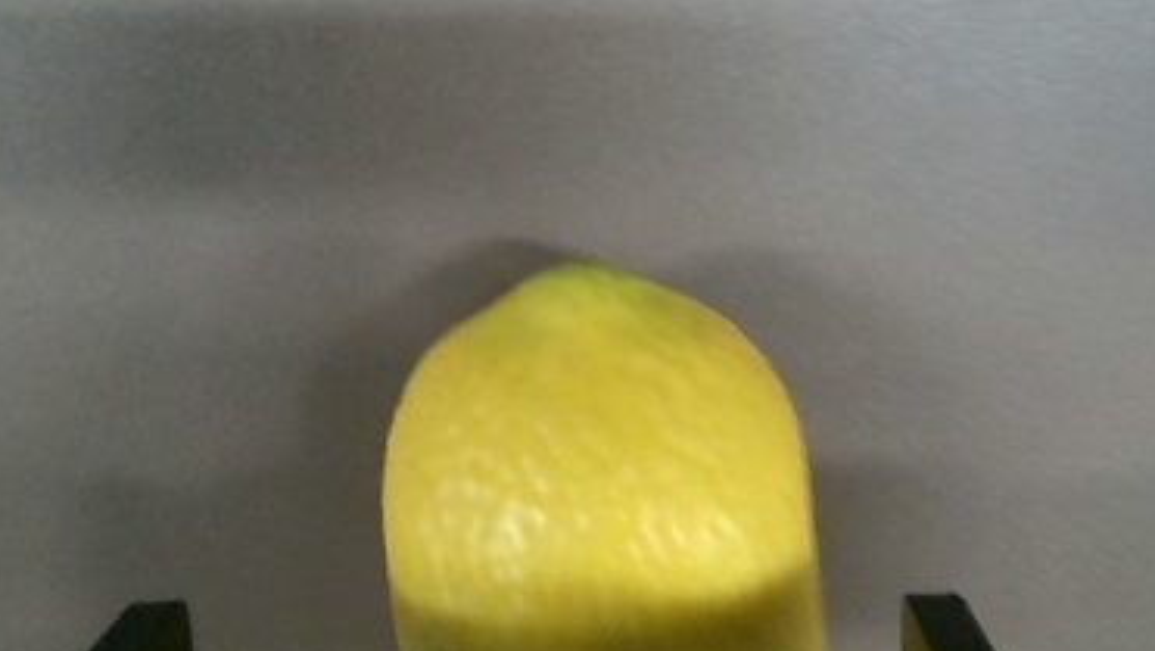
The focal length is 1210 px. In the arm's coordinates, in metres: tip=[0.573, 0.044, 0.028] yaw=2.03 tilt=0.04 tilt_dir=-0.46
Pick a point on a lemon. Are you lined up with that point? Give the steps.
Lemon: at (599, 521)
Going straight down, the gripper lands at: (550, 615)
Gap right in the picture ≈ 0.008 m
Gap up in the picture ≈ 0.023 m
Picture right, in the arm's axes = (cos(yaw), sin(yaw)) = (cos(2.03), sin(2.03)) = (-0.443, 0.896)
Picture up, in the arm's axes = (-sin(yaw), cos(yaw)) = (-0.896, -0.443)
Move = gap right × picture right + gap up × picture up = 0.008 × (-0.443, 0.896) + 0.023 × (-0.896, -0.443) = (-0.024, -0.003) m
Target = tip + move = (0.573, 0.044) + (-0.024, -0.003) = (0.549, 0.041) m
Distance to move = √((-0.024)² + (-0.003)²) = 0.024 m
Lined up (within 0.02 m)? 0.024 ≥ 0.02, so no
